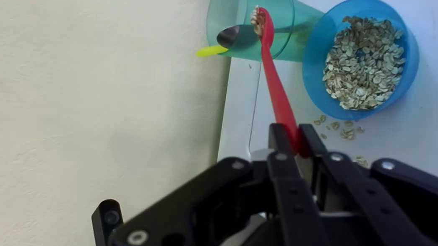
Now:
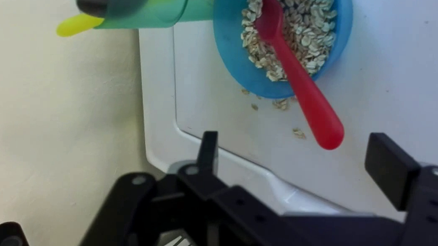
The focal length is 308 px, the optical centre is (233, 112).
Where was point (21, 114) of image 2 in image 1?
[129, 122]
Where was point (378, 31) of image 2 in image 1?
out of view
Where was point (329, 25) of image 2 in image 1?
[398, 69]
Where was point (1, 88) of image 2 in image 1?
[122, 99]
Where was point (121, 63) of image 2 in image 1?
[208, 95]
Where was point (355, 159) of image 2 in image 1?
hidden
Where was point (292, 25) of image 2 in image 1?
[366, 67]
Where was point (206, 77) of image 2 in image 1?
hidden
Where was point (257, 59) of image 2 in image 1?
[333, 91]
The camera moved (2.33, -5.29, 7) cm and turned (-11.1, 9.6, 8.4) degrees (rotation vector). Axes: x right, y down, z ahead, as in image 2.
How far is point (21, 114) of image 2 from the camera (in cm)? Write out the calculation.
Same point in image 1: (129, 122)
Lens distortion: small
Corrected for the turn = (129, 122) rotated by (11.1, -9.6, -8.4) degrees = (65, 81)
Disparity in x = 65 - 21 = 44 px
Pixels from centre = 65 - 233 = -168 px
Depth = (focal length · move right - pixels from centre · move ahead) / disparity = (308 · 2.33 - (-168) · 7) / 44 = (717.64 - (-1176)) / 44 = 1893.64 / 44 = 43.0 cm
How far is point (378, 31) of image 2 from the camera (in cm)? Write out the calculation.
Same point in image 1: out of view, so can't triangulate
Depth ≈ 22.3 cm
